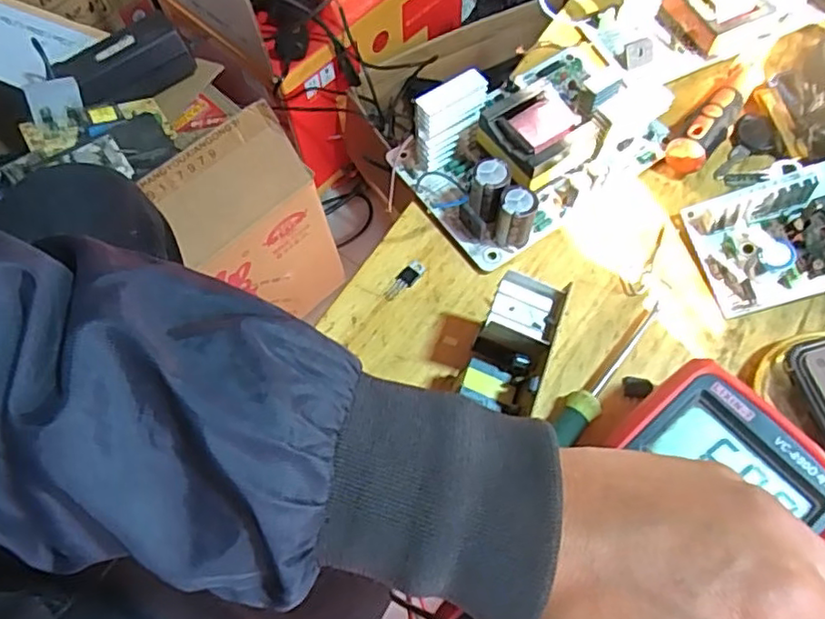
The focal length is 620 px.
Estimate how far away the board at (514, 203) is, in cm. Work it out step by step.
Edge pixels: (446, 238), (667, 88)
Real size ≈ 16.8 cm
Size in pixels = √((667 - 446)² + (238 - 88)²) = 267 px
Distance from the camera = focal length × real size / size in pixels = 620 × 16.8 / 267 = 39.0 cm
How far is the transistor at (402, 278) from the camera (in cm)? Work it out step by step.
Edge pixels: (385, 300), (421, 263)
Real size ≈ 3.2 cm
Size in pixels = √((421 - 385)² + (300 - 263)²) = 52 px
Distance from the camera = focal length × real size / size in pixels = 620 × 3.2 / 52 = 38.2 cm
